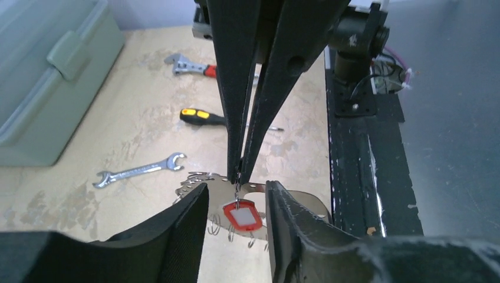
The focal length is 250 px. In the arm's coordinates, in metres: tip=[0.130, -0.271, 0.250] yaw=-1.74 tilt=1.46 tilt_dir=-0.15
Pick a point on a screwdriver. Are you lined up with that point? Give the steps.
Screwdriver: at (197, 117)
Where the gripper would land if lowered straight down: (279, 262)
Error right in the picture ~ -0.137 m
Error up in the picture ~ 0.249 m
Picture right, in the arm's axes = (cos(yaw), sin(yaw)) = (cos(-1.74), sin(-1.74)) = (-0.168, -0.986)
Picture up, in the arm's axes = (-sin(yaw), cos(yaw)) = (0.986, -0.168)
Move = error right * picture right + error up * picture up = -0.137 * (-0.168, -0.986) + 0.249 * (0.986, -0.168) = (0.269, 0.093) m
New position = tip + move = (0.130, -0.271) + (0.269, 0.093) = (0.399, -0.178) m
Length of the move = sqrt(0.269**2 + 0.093**2) = 0.285 m
Lined up (within 0.02 m)? 0.285 >= 0.02, so no
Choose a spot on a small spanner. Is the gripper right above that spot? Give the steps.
Small spanner: at (111, 177)
Where the gripper would land if lowered straight down: (279, 262)
Error right in the picture ~ -0.296 m
Error up in the picture ~ 0.150 m
Picture right, in the arm's axes = (cos(yaw), sin(yaw)) = (cos(-1.74), sin(-1.74)) = (-0.168, -0.986)
Picture up, in the arm's axes = (-sin(yaw), cos(yaw)) = (0.986, -0.168)
Move = error right * picture right + error up * picture up = -0.296 * (-0.168, -0.986) + 0.150 * (0.986, -0.168) = (0.198, 0.267) m
New position = tip + move = (0.130, -0.271) + (0.198, 0.267) = (0.328, -0.004) m
Length of the move = sqrt(0.198**2 + 0.267**2) = 0.332 m
Lined up (within 0.02 m)? 0.332 >= 0.02, so no
